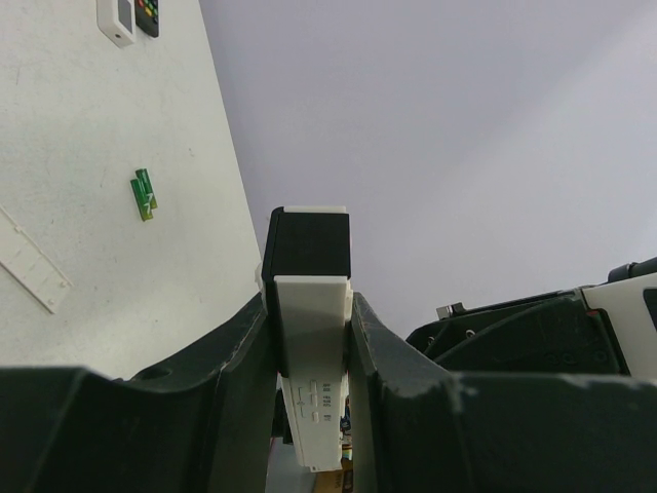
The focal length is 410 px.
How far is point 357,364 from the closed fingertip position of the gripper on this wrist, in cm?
7.0

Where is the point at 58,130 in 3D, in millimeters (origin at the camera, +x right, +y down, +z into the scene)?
(-218, -98, 324)

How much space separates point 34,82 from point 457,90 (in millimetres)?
618

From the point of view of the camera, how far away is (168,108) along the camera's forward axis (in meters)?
0.515

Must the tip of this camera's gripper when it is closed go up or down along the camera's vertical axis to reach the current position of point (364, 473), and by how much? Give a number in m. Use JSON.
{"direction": "down", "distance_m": 0.022}

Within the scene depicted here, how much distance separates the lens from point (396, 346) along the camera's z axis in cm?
9.2

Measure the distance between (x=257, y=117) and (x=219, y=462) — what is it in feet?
2.432

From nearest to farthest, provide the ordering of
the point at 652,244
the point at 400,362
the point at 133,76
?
1. the point at 400,362
2. the point at 133,76
3. the point at 652,244

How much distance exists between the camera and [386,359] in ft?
0.272

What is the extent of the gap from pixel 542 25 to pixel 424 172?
0.302 meters

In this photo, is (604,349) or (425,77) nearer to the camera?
(604,349)

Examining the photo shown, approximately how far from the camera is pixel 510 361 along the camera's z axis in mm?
197

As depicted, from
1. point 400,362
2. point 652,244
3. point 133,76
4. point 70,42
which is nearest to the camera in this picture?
point 400,362

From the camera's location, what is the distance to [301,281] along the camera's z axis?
99 millimetres

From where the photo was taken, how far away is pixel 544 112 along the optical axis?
697 millimetres

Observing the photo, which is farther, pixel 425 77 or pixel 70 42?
pixel 425 77

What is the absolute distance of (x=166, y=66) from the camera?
20.76 inches

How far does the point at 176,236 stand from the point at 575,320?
420 mm

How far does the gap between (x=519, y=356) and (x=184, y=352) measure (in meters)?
0.168

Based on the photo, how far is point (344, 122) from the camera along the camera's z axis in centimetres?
73.0

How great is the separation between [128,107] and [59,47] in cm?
9.0

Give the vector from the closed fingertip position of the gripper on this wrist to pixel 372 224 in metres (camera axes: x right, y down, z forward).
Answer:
(0.092, -0.068, 0.623)

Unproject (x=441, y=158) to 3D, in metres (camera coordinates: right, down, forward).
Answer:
(0.210, -0.168, 0.731)

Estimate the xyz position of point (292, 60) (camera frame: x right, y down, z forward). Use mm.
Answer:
(-61, -339, 714)

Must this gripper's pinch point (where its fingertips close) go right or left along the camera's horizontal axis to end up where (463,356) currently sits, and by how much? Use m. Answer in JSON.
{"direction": "right", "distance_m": 0.074}

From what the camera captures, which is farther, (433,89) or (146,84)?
(433,89)

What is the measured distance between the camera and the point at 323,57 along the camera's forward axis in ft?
2.320
